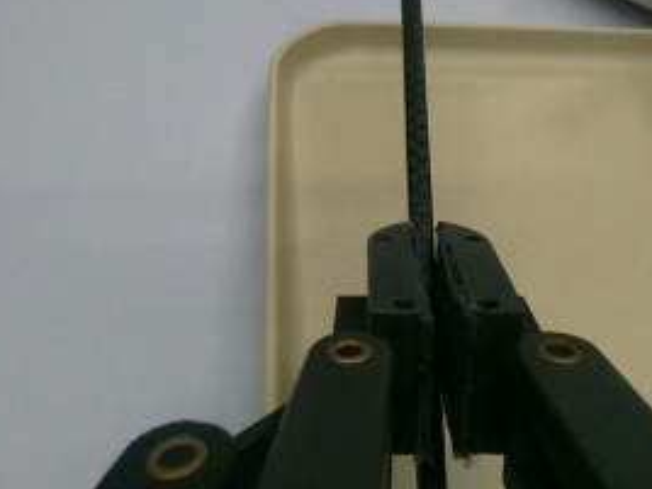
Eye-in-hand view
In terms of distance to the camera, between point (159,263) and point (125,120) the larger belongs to point (125,120).
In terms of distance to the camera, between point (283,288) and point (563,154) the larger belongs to point (563,154).
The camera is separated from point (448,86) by 20.5 centimetres.
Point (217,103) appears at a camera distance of 19.7 centimetres.
